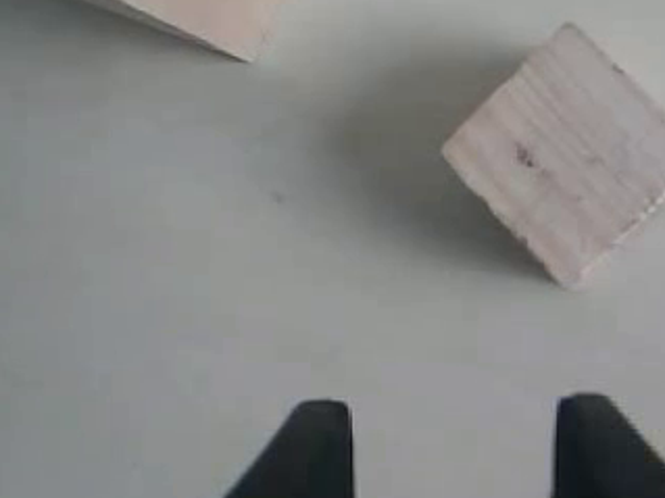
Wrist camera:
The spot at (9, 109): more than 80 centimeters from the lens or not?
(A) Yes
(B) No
(B) No
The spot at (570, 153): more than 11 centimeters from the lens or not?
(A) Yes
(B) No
(A) Yes
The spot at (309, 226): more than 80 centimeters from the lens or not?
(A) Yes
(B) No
(B) No
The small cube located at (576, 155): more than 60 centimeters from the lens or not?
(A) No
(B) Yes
(A) No
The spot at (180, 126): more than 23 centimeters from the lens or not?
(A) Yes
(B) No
(A) Yes
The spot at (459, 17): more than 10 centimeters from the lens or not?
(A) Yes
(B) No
(A) Yes
